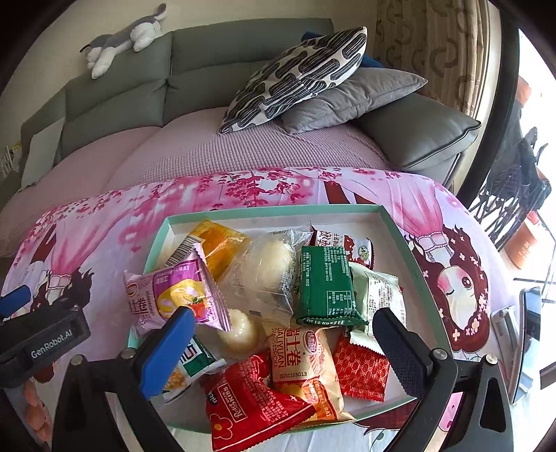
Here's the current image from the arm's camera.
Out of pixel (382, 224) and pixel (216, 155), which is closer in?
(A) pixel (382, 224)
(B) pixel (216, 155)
(A) pixel (382, 224)

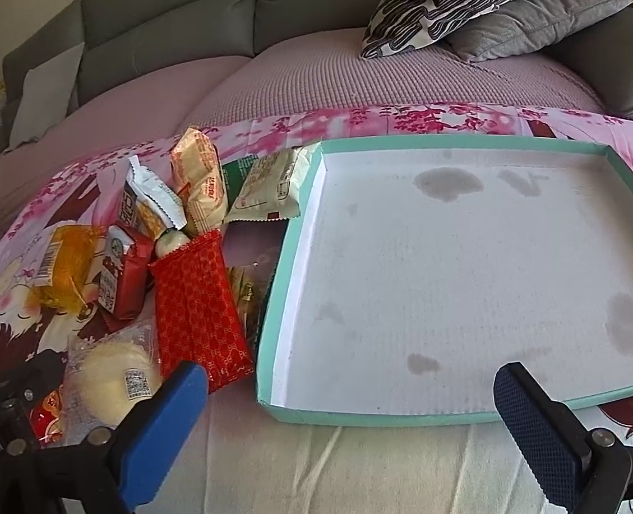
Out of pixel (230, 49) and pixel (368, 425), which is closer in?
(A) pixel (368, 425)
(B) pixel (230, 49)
(A) pixel (368, 425)

